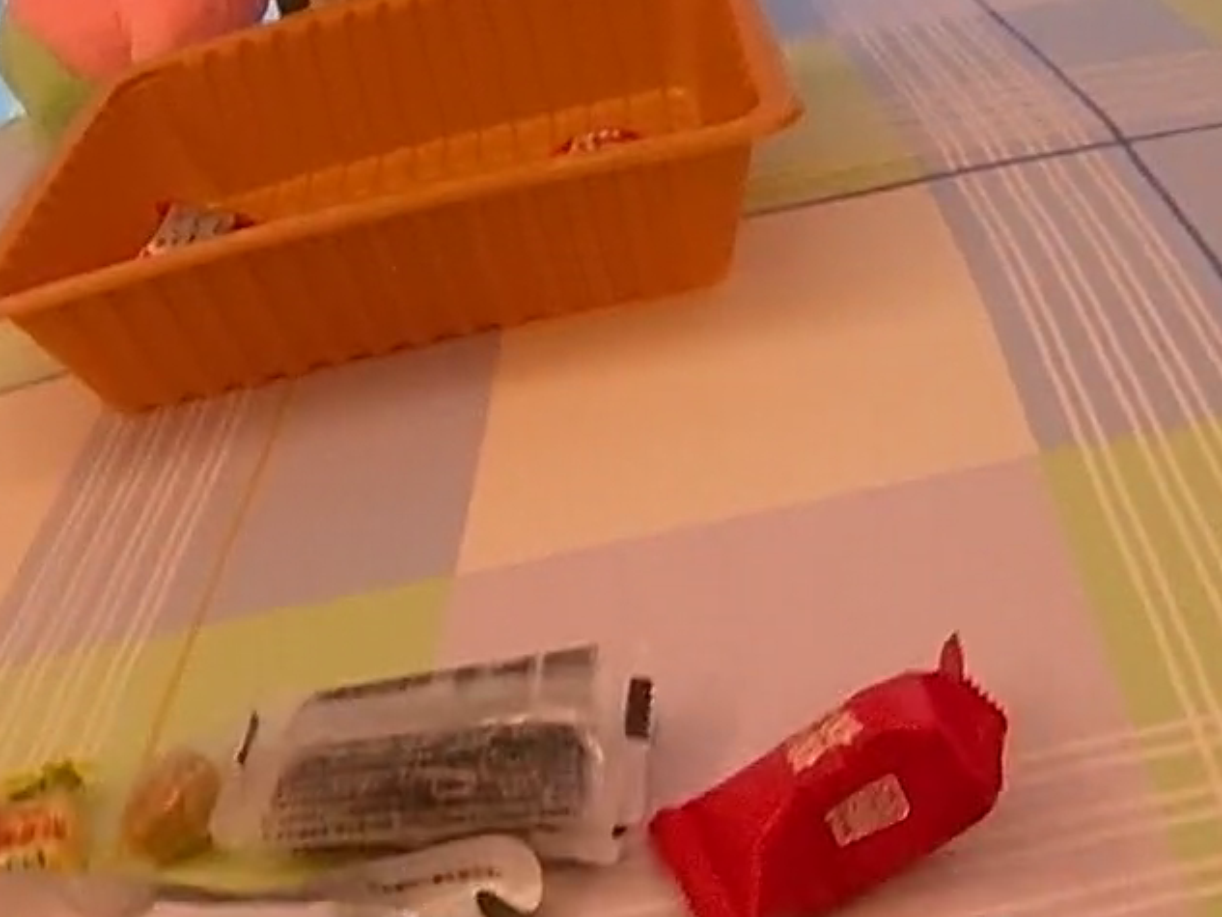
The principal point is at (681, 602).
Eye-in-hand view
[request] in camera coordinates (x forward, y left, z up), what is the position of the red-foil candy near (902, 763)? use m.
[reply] (0.239, -0.034, -0.025)
